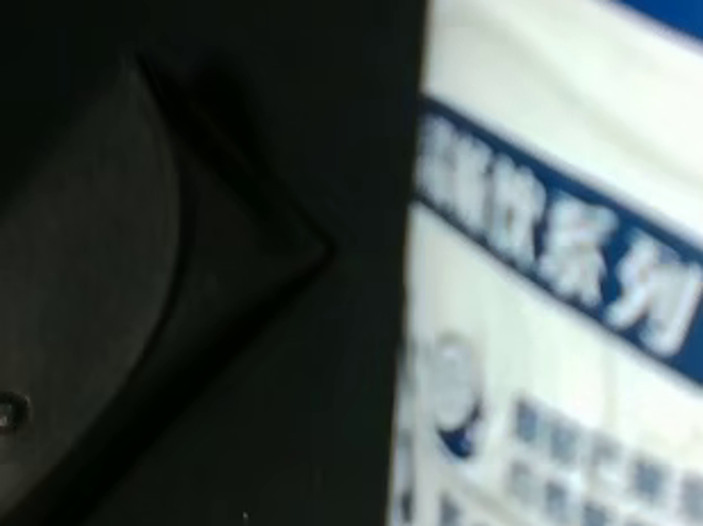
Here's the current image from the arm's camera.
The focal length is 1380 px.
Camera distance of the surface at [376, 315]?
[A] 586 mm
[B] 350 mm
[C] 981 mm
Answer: B
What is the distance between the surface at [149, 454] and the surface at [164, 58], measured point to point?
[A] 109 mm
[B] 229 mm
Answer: A
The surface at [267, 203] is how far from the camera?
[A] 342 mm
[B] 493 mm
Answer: A
